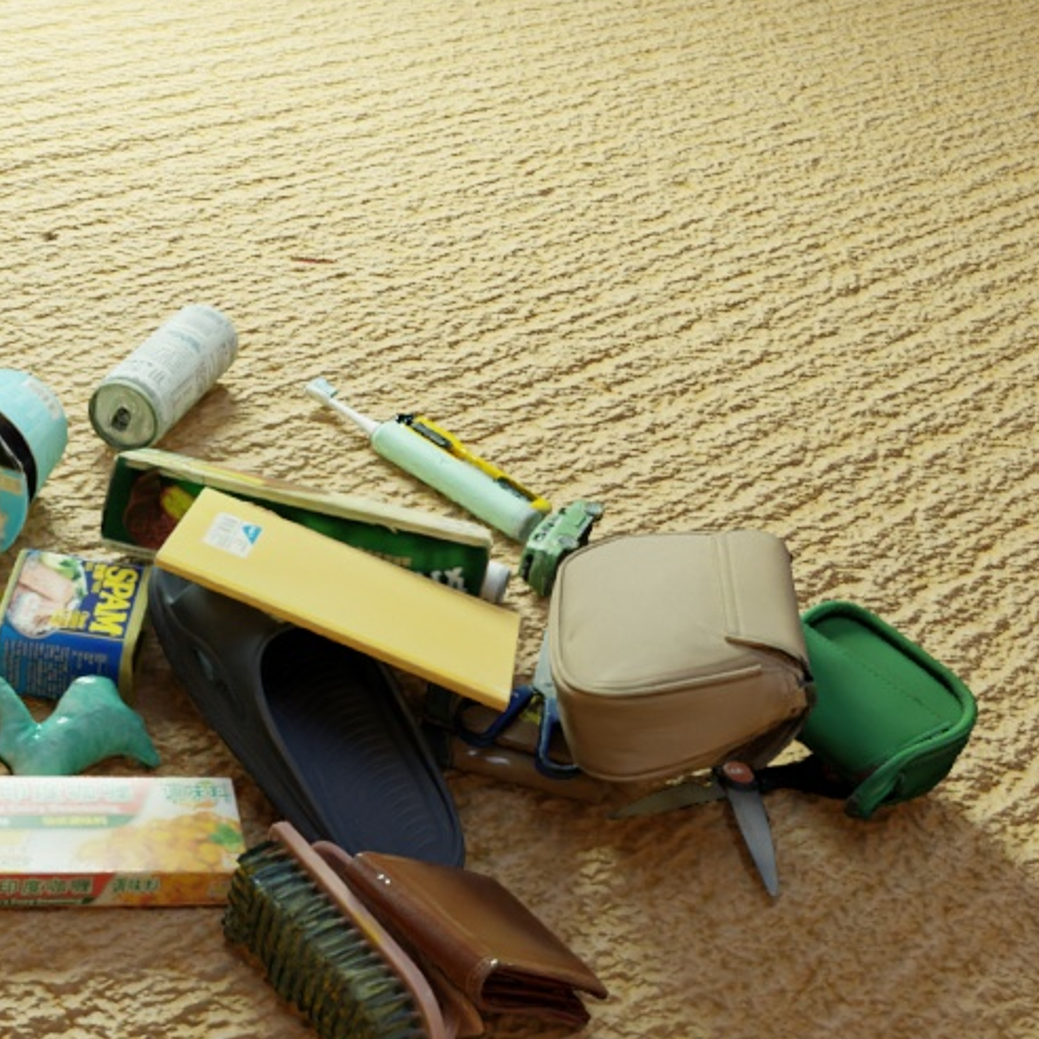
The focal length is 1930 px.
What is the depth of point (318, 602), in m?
1.09
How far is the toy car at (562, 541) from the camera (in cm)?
132.8
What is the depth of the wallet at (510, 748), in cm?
116.4
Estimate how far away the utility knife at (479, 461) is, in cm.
142.4
